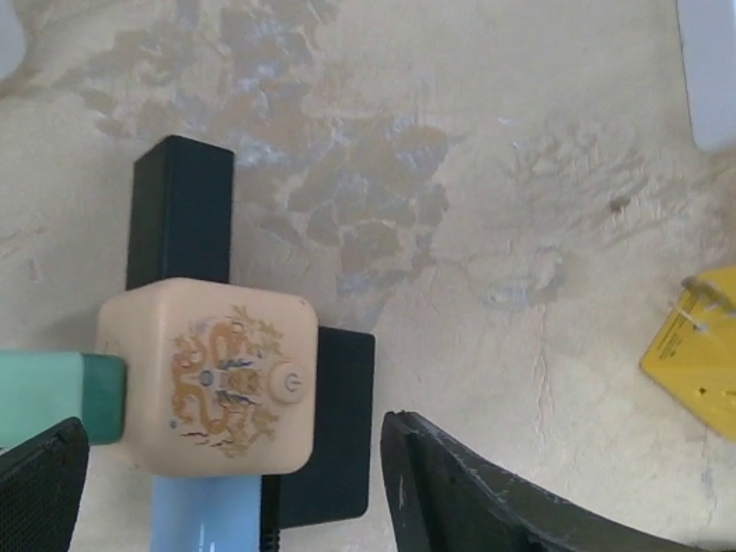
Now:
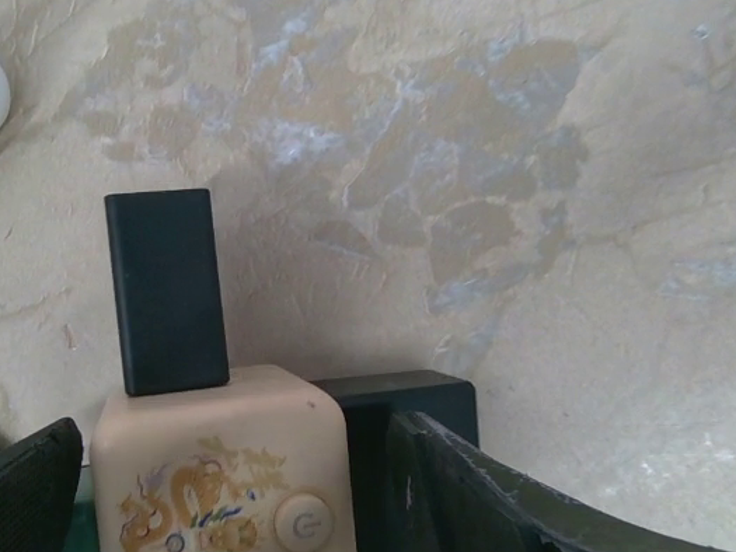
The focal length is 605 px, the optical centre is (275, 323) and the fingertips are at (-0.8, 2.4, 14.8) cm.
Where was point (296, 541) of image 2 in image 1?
[285, 392]
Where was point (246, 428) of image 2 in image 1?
[261, 306]
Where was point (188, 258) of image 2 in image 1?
[213, 197]
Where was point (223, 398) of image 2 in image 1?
[245, 286]
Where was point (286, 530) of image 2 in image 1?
[280, 383]
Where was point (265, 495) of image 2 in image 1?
[267, 356]
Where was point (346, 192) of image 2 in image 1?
[288, 197]
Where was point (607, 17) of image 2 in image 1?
[465, 123]
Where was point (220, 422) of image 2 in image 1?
[245, 298]
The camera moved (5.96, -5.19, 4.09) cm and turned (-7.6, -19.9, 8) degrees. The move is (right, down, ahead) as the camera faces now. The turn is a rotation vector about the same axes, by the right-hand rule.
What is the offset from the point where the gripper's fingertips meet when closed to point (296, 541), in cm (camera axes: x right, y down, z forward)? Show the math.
Match in image 1: (285, 392)
Lens distortion: small
Without the rotation = (285, 392) rotated by (7.6, 19.9, -8) degrees = (509, 295)
Disparity in y = 295 - 541 = -246 px
Pixels from centre = 295 - 323 = -28 px
Depth = (focal length * move down - pixels from centre * move ahead) / disparity = (605 * (-5.19) - (-28) * 4.09) / (-246) = (-3139.95 - (-114.52)) / (-246) = -3025.43 / (-246) = 12.3 cm
Right of the camera = (x - centre x) * depth / focal length = (296 - 275) * 12.3 / 605 = 0.4 cm
Down from the camera = (y - centre y) * depth / focal length = (541 - 323) * 12.3 / 605 = 4.4 cm
Offset = (right, down, depth) - fingertips = (0.4, 4.4, 12.3) - (-0.8, 2.4, 14.8) = (1.2, 2.0, -2.5) cm
Is that point where the fingertips would close? maybe
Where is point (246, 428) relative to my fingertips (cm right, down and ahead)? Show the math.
Match in image 1: (261, 306)
Lens distortion: small
Without the rotation = (261, 306) rotated by (7.6, 19.9, -8) degrees = (471, 208)
Disparity in x = 471 - 246 = 225 px
Pixels from centre = 471 - 275 = 196 px
Depth = (focal length * move right - pixels from centre * move ahead) / disparity = (605 * 5.96 - 196 * 4.09) / 225 = (3605.8 - 801.64) / 225 = 2804.16 / 225 = 12.5 cm
Right of the camera = (x - centre x) * depth / focal length = (246 - 275) * 12.5 / 605 = -0.6 cm
Down from the camera = (y - centre y) * depth / focal length = (428 - 323) * 12.5 / 605 = 2.2 cm
Offset = (right, down, depth) - fingertips = (-0.6, 2.2, 12.5) - (-0.8, 2.4, 14.8) = (0.2, -0.2, -2.3) cm
Is that point where the fingertips would close? no
